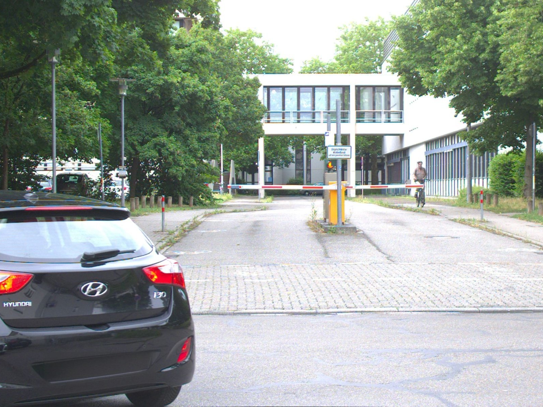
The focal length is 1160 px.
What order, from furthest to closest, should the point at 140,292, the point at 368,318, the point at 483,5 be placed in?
the point at 483,5 > the point at 368,318 > the point at 140,292

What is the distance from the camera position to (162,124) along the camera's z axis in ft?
156

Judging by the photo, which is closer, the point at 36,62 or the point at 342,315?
the point at 342,315

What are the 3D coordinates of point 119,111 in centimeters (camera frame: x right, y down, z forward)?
(-624, -376, 4792)

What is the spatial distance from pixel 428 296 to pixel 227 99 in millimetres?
34268

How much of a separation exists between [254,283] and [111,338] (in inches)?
416

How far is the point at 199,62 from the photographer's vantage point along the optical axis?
163 ft

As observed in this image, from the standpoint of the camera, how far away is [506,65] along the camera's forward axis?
133 ft

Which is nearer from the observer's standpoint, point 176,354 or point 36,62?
point 176,354

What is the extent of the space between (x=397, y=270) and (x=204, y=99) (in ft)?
98.1

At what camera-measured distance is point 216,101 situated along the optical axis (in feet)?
160

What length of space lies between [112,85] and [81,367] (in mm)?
40050

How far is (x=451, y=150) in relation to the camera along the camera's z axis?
7504cm

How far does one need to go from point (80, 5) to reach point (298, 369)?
41.5 feet

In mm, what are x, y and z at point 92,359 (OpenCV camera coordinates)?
(-994, 860, 6484)

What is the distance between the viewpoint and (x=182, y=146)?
4665 cm

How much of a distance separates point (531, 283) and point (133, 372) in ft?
37.5

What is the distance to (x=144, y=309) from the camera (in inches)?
279

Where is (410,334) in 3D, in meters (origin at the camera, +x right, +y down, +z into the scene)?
(1.41, 1.32, 11.79)

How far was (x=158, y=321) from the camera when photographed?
6686 mm

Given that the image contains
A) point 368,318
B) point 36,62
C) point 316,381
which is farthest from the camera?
point 36,62

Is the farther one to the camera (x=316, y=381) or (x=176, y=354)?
(x=316, y=381)

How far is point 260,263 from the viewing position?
20056mm
